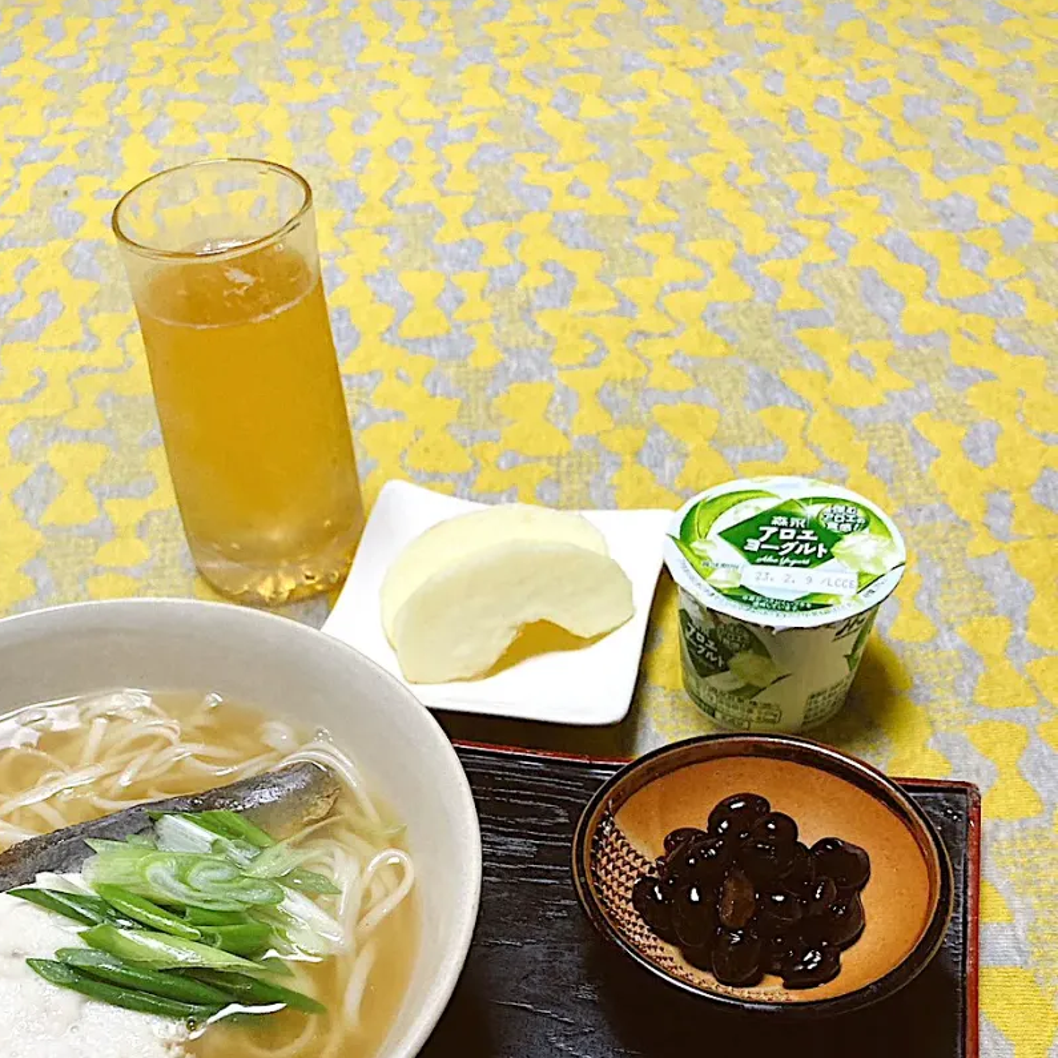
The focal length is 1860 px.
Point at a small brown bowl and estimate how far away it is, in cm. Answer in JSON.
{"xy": [816, 815], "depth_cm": 53.7}
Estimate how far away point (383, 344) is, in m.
0.784
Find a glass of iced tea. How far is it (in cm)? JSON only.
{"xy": [246, 374], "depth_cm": 60.2}
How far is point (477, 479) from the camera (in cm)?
71.4
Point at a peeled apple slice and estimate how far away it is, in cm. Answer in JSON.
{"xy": [498, 588], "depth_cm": 60.4}
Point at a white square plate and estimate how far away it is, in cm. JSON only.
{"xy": [535, 675], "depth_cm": 60.1}
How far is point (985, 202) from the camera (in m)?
0.812
